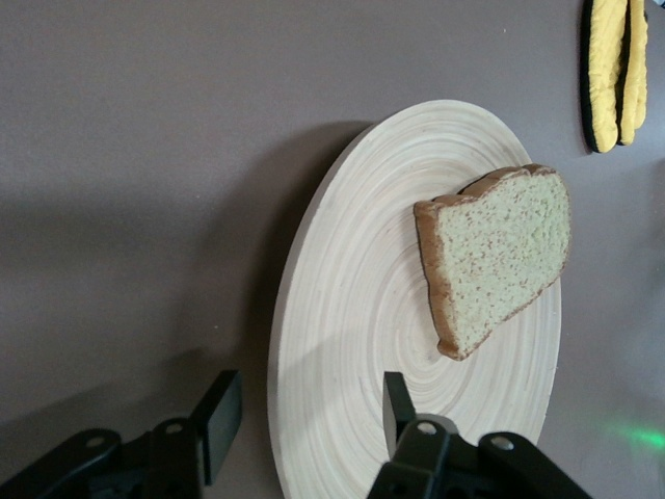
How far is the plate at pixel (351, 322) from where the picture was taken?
Roughly 0.230 m from the viewpoint.
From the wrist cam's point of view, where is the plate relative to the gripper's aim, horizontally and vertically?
That's 0.019 m right and 0.017 m up.
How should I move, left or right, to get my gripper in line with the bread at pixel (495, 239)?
Right, no doubt.
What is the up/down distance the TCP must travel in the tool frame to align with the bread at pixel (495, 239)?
Roughly 0.062 m up.
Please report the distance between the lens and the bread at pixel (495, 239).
It's 0.285 m away.
